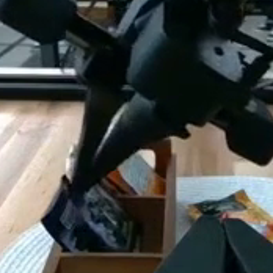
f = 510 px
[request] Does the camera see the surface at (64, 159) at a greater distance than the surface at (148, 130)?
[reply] Yes.
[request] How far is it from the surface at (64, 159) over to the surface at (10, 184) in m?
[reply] Around 0.075 m.
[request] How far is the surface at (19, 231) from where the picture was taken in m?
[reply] Around 0.436 m.
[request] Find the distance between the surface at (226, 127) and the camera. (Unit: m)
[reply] Around 0.307 m.
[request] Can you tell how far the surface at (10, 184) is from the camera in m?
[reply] Around 0.518 m.
